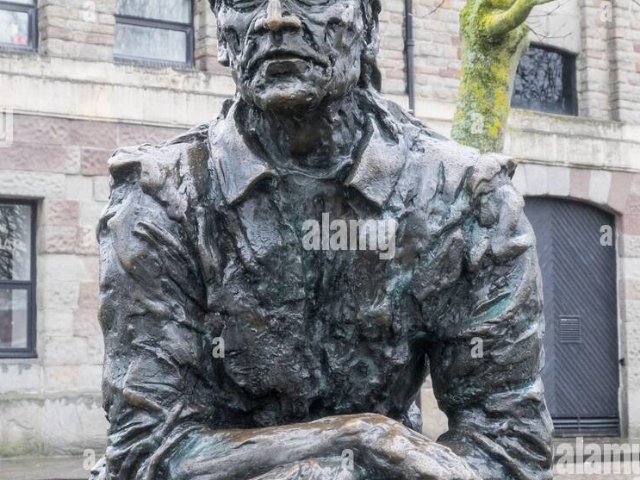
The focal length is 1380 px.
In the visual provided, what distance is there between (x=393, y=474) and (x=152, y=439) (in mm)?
506

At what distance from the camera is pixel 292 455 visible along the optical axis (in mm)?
2599

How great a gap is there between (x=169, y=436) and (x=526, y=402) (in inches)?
29.3

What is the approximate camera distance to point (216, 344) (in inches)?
115

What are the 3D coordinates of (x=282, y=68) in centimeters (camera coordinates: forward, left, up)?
(282, 8, 35)

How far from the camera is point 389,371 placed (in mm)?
2979

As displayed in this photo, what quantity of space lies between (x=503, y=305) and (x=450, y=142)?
46 centimetres

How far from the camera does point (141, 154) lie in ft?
9.85

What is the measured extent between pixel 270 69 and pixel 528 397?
865 millimetres

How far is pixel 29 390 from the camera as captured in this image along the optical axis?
1663 centimetres

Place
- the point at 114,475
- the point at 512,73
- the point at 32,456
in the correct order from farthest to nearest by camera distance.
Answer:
the point at 32,456, the point at 512,73, the point at 114,475

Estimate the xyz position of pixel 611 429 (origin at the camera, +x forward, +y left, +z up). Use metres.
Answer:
(20.90, -4.44, -2.89)

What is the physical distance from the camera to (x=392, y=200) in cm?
296

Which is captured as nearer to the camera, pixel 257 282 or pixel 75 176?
pixel 257 282

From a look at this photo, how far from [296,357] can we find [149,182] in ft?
1.59

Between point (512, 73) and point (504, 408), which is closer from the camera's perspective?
point (504, 408)

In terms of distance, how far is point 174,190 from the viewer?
2933 millimetres

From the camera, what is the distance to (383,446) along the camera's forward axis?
8.39 ft

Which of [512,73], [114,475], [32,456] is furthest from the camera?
[32,456]

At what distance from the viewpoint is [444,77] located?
786 inches

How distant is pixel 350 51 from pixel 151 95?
1505 centimetres

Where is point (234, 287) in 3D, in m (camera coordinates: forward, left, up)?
(2.91, 0.18, -0.10)

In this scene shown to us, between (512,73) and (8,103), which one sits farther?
(8,103)
